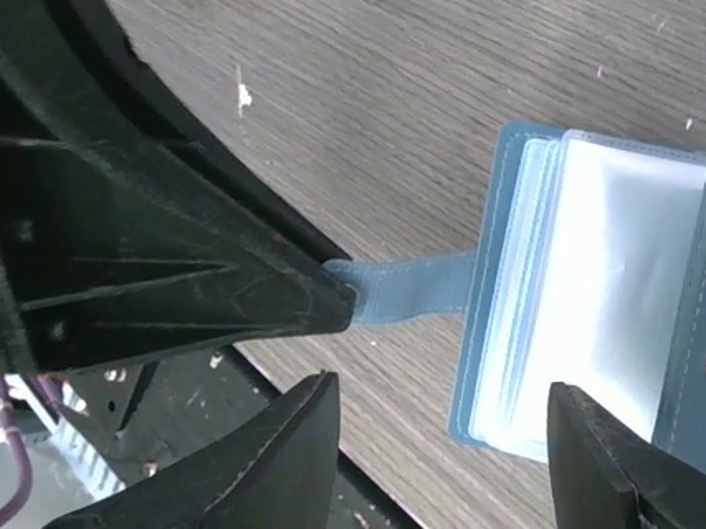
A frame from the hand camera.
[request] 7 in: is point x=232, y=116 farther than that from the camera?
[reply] Yes.
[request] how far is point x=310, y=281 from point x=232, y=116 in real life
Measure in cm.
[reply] Approximately 17.3 cm.
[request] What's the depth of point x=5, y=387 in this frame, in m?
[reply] Approximately 0.466 m.
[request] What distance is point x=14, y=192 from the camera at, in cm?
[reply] Approximately 16.0 cm.
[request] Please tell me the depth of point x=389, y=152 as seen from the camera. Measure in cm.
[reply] Approximately 28.1 cm.
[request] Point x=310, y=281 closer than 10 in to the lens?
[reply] Yes.
